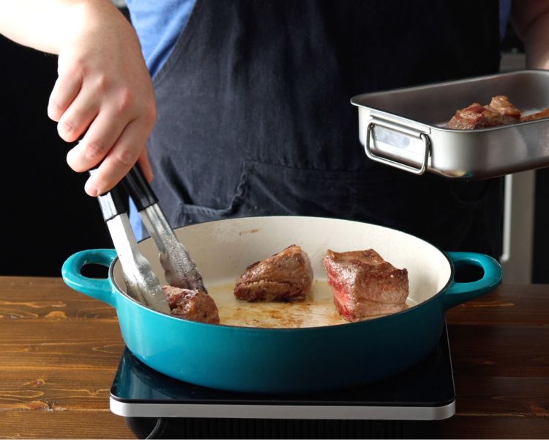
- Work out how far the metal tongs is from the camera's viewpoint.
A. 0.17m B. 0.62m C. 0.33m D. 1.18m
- D. 1.18m
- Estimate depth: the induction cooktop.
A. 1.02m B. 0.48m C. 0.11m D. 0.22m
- A. 1.02m
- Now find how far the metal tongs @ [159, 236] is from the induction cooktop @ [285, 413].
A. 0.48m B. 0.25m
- B. 0.25m
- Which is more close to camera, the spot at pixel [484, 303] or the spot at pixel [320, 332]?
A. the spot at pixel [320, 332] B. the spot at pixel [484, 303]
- A. the spot at pixel [320, 332]
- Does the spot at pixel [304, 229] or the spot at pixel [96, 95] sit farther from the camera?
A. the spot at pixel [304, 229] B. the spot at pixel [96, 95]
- A. the spot at pixel [304, 229]
